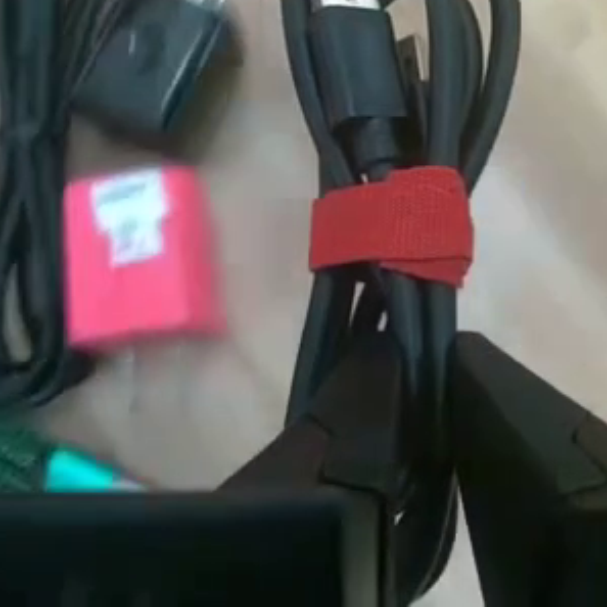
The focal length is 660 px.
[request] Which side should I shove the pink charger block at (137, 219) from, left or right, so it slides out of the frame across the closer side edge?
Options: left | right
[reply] right
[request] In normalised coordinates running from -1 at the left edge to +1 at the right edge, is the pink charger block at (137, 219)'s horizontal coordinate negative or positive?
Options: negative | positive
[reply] negative
